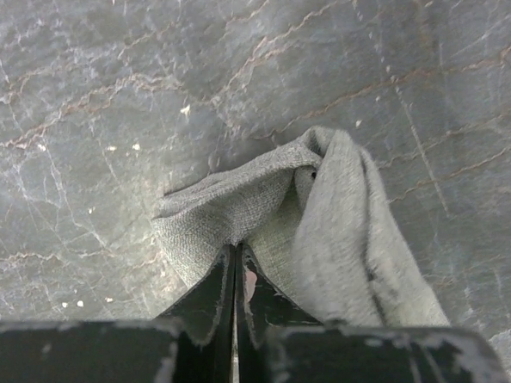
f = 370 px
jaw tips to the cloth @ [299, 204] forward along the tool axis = 2.0cm
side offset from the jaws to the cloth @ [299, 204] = right 2.7cm
